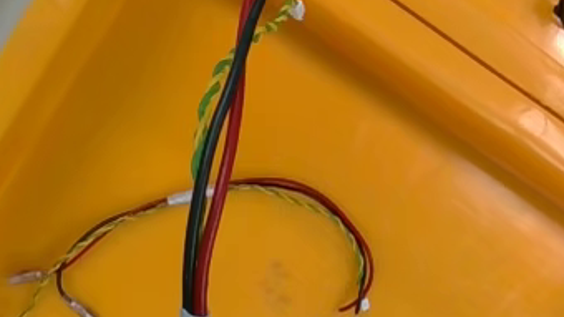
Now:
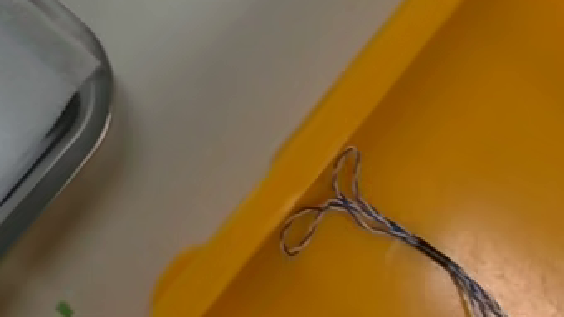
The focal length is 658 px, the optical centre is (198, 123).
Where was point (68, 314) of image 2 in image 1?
out of view
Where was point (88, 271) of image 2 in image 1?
out of view
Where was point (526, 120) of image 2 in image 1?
out of view
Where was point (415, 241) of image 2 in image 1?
out of view
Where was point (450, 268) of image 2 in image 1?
out of view
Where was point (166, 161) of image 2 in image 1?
out of view
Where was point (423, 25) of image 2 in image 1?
out of view
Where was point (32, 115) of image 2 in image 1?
out of view
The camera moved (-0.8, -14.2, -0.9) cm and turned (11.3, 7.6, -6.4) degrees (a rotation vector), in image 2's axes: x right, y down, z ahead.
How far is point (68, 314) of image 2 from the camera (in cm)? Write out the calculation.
Match in image 1: out of view, so can't triangulate
Depth ≈ 30.2 cm
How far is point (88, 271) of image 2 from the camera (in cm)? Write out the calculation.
Match in image 1: out of view, so can't triangulate
Depth ≈ 30.3 cm
